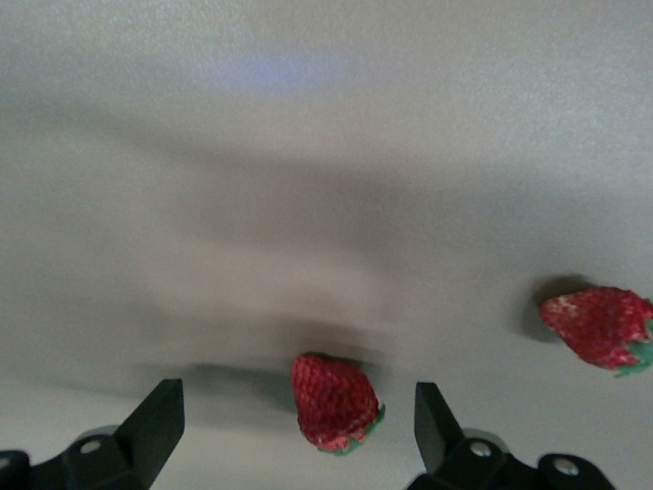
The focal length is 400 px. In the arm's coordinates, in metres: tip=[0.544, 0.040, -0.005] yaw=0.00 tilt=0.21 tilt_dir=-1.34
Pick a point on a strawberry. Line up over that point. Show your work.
Strawberry: pixel (339, 410)
Spot straight below the gripper: (303, 390)
Error right in the image ≈ 0.013 m
Error up in the image ≈ 0.008 m, after correcting for the viewing angle (in raw pixels, the point is below the landing spot)
Image right, in the arm's axes = (cos(yaw), sin(yaw)) = (cos(0.00), sin(0.00)) = (1.000, 0.000)
Image up, in the arm's axes = (-sin(yaw), cos(yaw)) = (0.000, 1.000)
Move = error right × image right + error up × image up = 0.013 × (1.000, 0.000) + 0.008 × (0.000, 1.000) = (0.013, 0.008) m
Target = tip + move = (0.544, 0.040) + (0.013, 0.008) = (0.557, 0.048) m
Length of the move = √(0.013² + 0.008²) = 0.015 m
Lined up before moving (within 0.02 m)? 0.015 < 0.02, so yes
